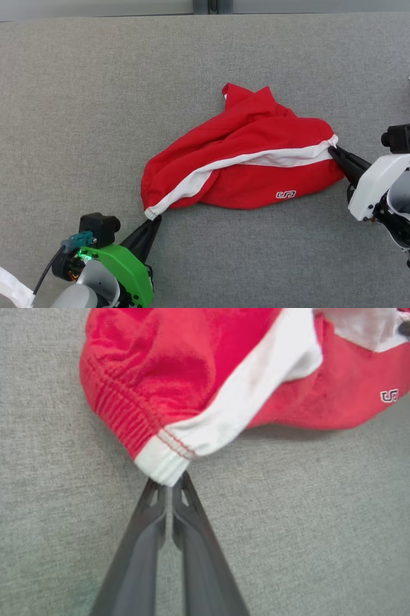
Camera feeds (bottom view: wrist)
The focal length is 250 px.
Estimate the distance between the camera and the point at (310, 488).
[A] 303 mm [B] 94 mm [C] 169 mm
[C]

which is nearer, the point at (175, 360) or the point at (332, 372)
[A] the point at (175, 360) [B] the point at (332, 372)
[A]

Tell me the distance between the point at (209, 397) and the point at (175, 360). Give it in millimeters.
18 mm.

